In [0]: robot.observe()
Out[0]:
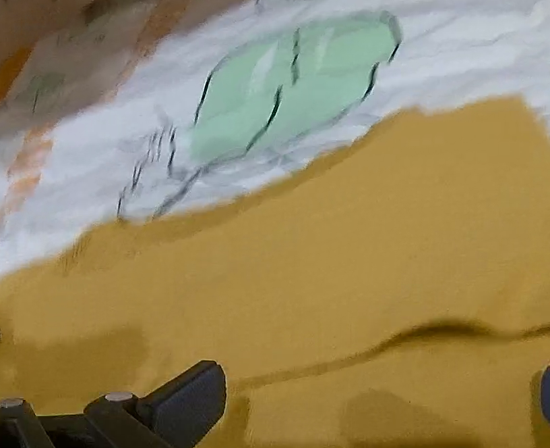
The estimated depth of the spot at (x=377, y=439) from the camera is 5.7in.
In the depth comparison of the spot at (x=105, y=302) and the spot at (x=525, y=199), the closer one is the spot at (x=525, y=199).
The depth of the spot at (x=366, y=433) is 5.8in.
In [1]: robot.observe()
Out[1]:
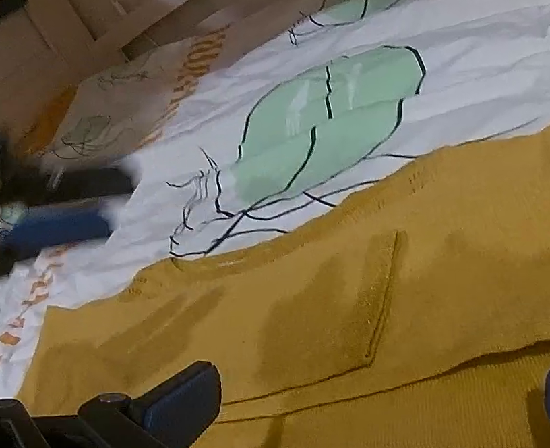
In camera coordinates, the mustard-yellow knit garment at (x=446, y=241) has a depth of 8.8in.
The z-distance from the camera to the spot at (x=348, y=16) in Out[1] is 29.6in.
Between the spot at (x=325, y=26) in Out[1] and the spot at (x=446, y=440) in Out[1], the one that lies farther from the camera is the spot at (x=325, y=26) in Out[1].
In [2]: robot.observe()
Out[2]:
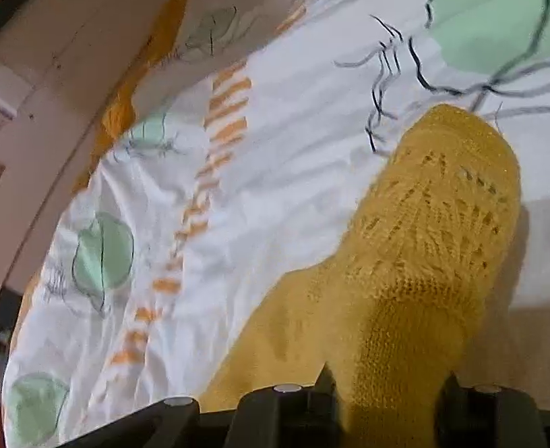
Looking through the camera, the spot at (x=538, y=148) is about 8.2in away.
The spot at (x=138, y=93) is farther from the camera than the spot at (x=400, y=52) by 21.2in.
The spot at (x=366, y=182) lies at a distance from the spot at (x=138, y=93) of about 28.7in.
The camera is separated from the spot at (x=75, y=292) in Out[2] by 26.9in.
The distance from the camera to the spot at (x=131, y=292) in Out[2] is 25.3in.
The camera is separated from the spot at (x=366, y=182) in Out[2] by 12.7in.
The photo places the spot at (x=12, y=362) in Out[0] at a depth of 12.0in.
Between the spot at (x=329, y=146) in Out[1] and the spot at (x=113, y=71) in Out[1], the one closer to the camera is the spot at (x=329, y=146) in Out[1].
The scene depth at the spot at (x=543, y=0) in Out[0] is 13.2in.
